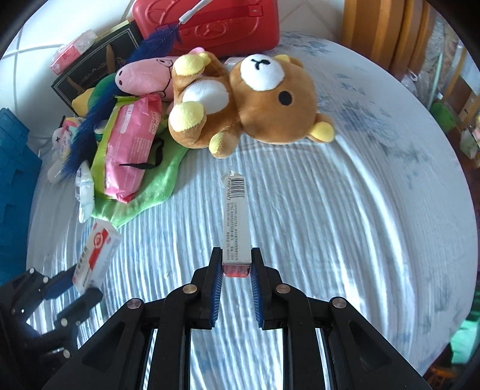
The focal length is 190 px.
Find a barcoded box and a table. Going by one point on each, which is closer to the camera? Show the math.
Barcoded box: pixel (235, 222), depth: about 11.7 cm
Table: pixel (330, 210), depth: about 18.3 cm
Depths: 11.7 < 18.3
Closer to the camera: barcoded box
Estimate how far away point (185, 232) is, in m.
0.201
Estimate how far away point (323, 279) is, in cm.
16.1
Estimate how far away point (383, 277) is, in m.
0.144
